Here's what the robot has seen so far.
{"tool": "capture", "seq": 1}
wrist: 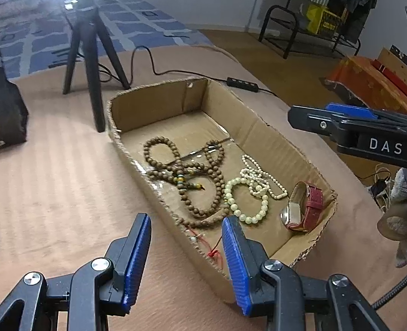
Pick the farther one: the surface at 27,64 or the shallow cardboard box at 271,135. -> surface at 27,64
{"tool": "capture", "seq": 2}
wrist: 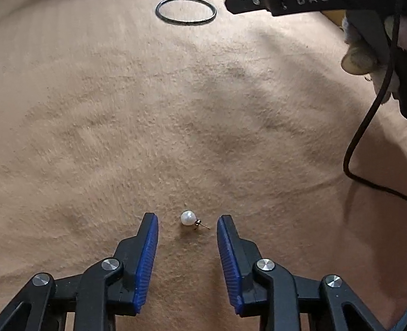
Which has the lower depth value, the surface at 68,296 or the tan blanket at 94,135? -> surface at 68,296
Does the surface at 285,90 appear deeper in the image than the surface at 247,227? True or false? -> true
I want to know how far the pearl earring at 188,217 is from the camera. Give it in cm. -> 13.3
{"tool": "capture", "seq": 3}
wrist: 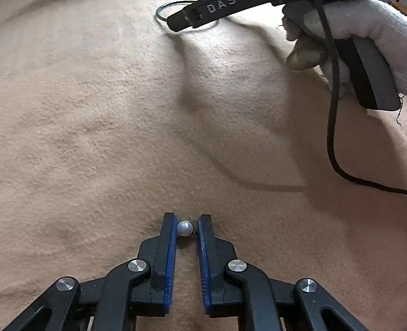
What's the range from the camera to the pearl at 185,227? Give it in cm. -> 11.8
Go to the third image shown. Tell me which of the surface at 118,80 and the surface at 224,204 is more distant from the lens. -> surface at 118,80
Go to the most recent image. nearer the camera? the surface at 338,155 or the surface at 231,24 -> surface at 338,155
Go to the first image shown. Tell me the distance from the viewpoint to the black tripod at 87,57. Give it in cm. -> 26.0
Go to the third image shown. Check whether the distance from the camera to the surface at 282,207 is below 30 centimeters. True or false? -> true
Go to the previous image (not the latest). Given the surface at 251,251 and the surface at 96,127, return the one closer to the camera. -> surface at 251,251
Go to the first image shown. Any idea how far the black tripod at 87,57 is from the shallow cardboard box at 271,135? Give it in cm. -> 26.8
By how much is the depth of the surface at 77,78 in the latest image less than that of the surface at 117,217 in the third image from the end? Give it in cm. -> 7.1
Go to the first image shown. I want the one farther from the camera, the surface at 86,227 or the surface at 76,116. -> surface at 76,116
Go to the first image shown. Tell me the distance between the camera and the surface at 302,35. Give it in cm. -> 202.3
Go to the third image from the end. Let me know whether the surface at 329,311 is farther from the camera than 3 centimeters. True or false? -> true
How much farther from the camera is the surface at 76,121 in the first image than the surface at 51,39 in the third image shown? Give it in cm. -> 12.5
